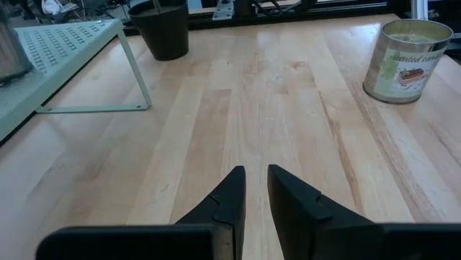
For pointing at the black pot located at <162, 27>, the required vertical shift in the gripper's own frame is up.
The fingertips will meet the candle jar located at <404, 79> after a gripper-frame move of 8 inches right, 1 inch up and 8 inches forward.
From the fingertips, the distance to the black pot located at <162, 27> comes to 17 inches.
